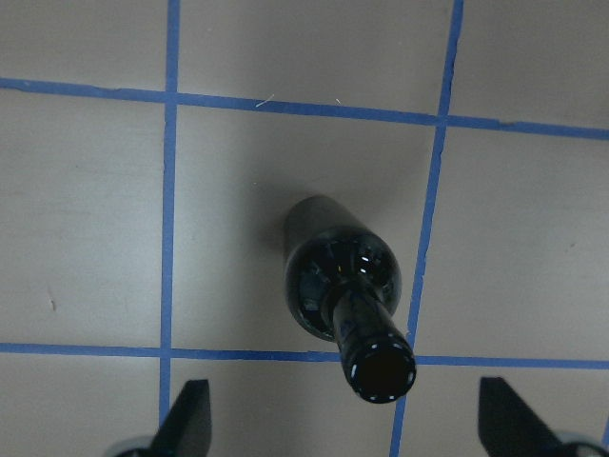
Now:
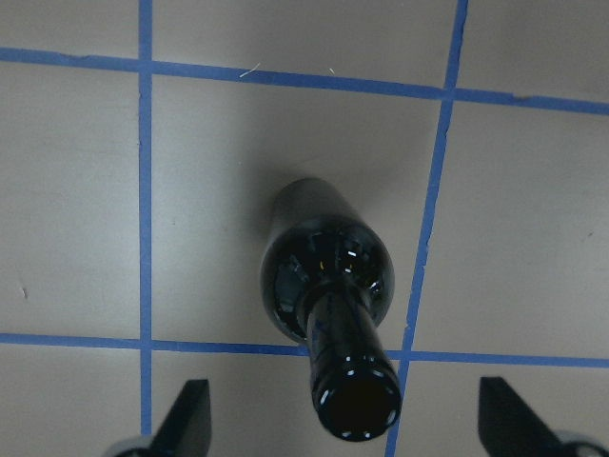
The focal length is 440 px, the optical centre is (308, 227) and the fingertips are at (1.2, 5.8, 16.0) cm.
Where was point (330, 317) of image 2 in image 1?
[353, 308]
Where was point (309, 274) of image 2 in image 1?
[330, 277]
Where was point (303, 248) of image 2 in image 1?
[322, 255]
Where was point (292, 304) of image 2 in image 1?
[316, 302]
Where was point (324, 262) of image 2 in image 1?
[341, 266]
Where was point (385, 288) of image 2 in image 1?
[394, 290]
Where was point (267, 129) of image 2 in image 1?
[280, 152]
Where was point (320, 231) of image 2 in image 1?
[336, 240]
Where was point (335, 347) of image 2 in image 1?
[359, 330]
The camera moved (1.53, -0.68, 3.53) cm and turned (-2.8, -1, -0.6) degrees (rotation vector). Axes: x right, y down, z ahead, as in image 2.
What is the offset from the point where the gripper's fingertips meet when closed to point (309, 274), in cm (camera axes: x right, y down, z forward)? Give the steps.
In image 1: (330, 277)
Lens distortion: small
Without the rotation = (330, 277) rotated by (2.8, 1, 0.6) degrees = (337, 256)
Shift in x = 337 - 309 = 28 px
Pixels from centre = 337 - 308 = 29 px
Depth = (focal length * move right - pixels from centre * move ahead) / shift = (440 * 1.53 - 29 * 3.53) / 28 = (673.2 - 102.37) / 28 = 570.83 / 28 = 20.4 cm
Right of the camera = (x - centre x) * depth / focal length = (309 - 308) * 20.4 / 440 = 0.0 cm
Down from the camera = (y - centre y) * depth / focal length = (274 - 227) * 20.4 / 440 = 2.2 cm
From the fingertips = (right, down, depth) - fingertips = (0.0, 2.2, 20.4) - (1.2, 5.8, 16.0) = (-1.2, -3.6, 4.4) cm
Between the fingers? no
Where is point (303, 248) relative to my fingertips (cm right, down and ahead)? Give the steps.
In image 1: (322, 255)
Lens distortion: small
Without the rotation = (322, 255) rotated by (2.8, 1, 0.6) degrees = (329, 234)
Shift in x = 329 - 303 = 26 px
Pixels from centre = 329 - 308 = 21 px
Depth = (focal length * move right - pixels from centre * move ahead) / shift = (440 * 1.53 - 21 * 3.53) / 26 = (673.2 - 74.13) / 26 = 599.07 / 26 = 23.0 cm
Right of the camera = (x - centre x) * depth / focal length = (303 - 308) * 23.0 / 440 = -0.3 cm
Down from the camera = (y - centre y) * depth / focal length = (248 - 227) * 23.0 / 440 = 1.1 cm
From the fingertips = (right, down, depth) - fingertips = (-0.3, 1.1, 23.0) - (1.2, 5.8, 16.0) = (-1.5, -4.7, 7.0) cm
Between the fingers? no
